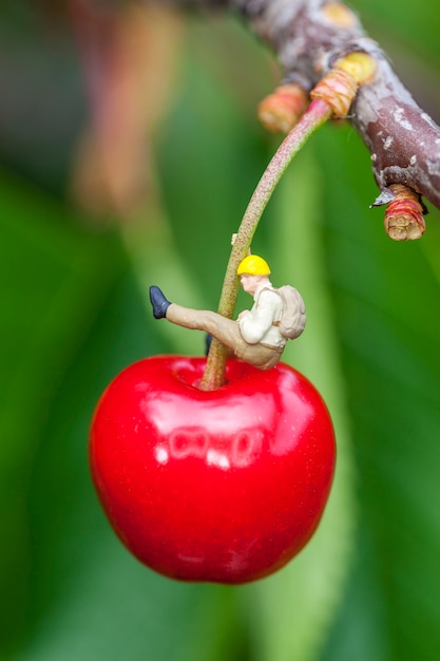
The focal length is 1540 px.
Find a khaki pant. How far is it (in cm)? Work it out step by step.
Pixel: (225, 335)
Endpoints: (169, 306), (276, 362)
Apparent size = sqrt((276 - 169)**2 + (362 - 306)**2) = 121 px
Real size ~ 1.2 cm
Depth = focal length * real size / apparent size = 1540 * 1.2 / 121 = 15.3 cm
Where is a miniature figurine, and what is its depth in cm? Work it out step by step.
Pixel: (250, 324)
Endpoints: (153, 312), (305, 320)
Apparent size = sqrt((305 - 153)**2 + (320 - 312)**2) = 152 px
Real size ~ 1.5 cm
Depth = focal length * real size / apparent size = 1540 * 1.5 / 152 = 15.2 cm
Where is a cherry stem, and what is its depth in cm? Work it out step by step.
Pixel: (250, 228)
Endpoints: (199, 386), (316, 99)
Apparent size = sqrt((316 - 199)**2 + (386 - 99)**2) = 310 px
Real size ~ 3.1 cm
Depth = focal length * real size / apparent size = 1540 * 3.1 / 310 = 15.4 cm
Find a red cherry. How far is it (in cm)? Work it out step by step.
Pixel: (212, 468)
Endpoints: (90, 440), (328, 491)
Apparent size = sqrt((328 - 90)**2 + (491 - 440)**2) = 243 px
Real size ~ 2.6 cm
Depth = focal length * real size / apparent size = 1540 * 2.6 / 243 = 16.5 cm
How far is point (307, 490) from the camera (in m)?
0.17
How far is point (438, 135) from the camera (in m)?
0.14
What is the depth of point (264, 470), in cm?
15.9
